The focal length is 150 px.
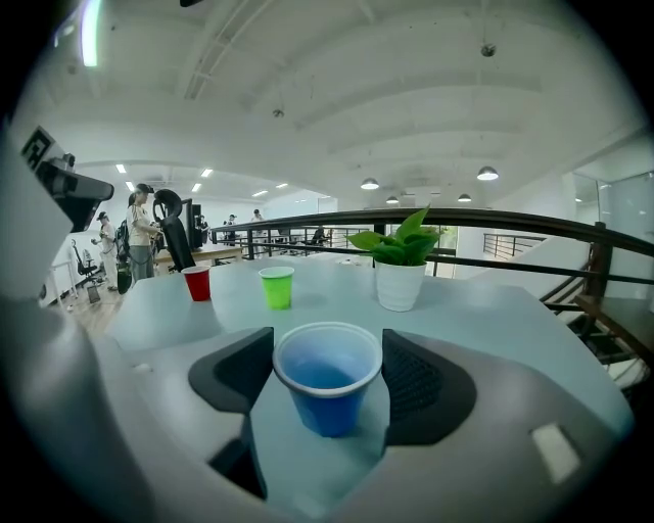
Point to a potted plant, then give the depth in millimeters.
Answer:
(399,268), 274 millimeters

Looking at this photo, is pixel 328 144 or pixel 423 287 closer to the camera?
pixel 423 287

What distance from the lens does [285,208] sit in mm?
5502

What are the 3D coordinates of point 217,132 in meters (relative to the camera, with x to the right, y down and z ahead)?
(-2.066, -2.345, 2.054)

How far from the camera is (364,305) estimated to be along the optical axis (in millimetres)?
332

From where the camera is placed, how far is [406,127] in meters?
2.888

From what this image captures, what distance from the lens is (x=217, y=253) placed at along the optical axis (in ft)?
4.074

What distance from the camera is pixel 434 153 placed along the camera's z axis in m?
3.550

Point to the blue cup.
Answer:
[328, 380]

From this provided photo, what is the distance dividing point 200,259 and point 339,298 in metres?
1.378

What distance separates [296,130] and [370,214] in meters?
4.128

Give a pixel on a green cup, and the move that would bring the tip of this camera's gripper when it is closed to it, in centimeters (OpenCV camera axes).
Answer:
[277, 287], offset (-9.1, 0.7, 18.7)

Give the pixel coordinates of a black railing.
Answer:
(492,219)

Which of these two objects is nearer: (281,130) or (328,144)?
(281,130)

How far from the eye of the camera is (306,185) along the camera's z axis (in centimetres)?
419.0

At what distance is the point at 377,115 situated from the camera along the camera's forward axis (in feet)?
8.933

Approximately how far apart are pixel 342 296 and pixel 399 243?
18.9 cm

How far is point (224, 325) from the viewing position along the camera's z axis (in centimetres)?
24.1

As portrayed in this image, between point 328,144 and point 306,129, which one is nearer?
point 306,129

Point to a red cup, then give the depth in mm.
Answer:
(197, 283), 307 mm

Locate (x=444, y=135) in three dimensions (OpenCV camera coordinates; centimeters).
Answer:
(293.8, -307.6, 273.2)

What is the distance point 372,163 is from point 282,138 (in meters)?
3.189
